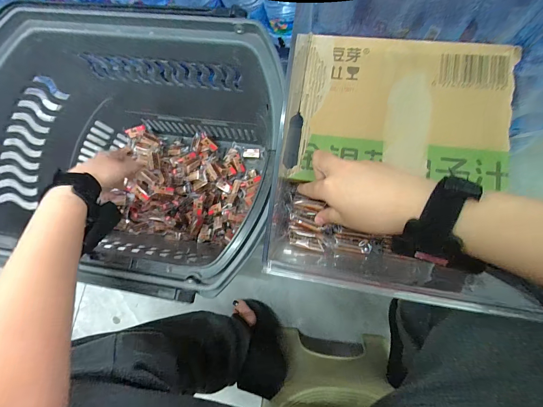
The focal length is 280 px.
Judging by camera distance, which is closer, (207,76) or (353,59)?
(353,59)

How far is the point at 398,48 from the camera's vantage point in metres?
0.320

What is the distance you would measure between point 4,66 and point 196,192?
0.371 meters

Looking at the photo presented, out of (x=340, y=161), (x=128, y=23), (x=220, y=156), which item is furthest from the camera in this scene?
(x=220, y=156)

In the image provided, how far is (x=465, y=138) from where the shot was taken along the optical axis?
292 millimetres

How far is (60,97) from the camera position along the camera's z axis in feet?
1.724

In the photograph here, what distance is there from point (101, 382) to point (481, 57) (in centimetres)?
53.9

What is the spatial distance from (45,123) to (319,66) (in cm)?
51.1

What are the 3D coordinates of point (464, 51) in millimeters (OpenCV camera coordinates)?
(213, -168, 307)

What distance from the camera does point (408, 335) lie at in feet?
1.503

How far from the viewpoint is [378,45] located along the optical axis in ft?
1.058

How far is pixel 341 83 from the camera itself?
1.060ft

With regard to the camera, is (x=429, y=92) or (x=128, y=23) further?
(x=128, y=23)

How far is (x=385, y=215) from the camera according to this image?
210 mm

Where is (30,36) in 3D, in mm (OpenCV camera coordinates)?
(-374, -259, 433)

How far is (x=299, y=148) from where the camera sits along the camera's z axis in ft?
1.056

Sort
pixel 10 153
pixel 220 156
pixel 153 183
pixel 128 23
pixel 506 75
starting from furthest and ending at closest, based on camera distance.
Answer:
pixel 220 156, pixel 153 183, pixel 10 153, pixel 128 23, pixel 506 75

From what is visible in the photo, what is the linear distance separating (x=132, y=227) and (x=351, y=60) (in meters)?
0.518

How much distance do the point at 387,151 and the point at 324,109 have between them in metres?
0.084

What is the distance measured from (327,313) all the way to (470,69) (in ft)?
1.866

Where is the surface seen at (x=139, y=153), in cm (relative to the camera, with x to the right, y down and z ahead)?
(-30.9, -11.8, 65.2)

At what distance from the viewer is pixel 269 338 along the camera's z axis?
1.857 ft

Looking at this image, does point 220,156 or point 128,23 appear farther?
point 220,156
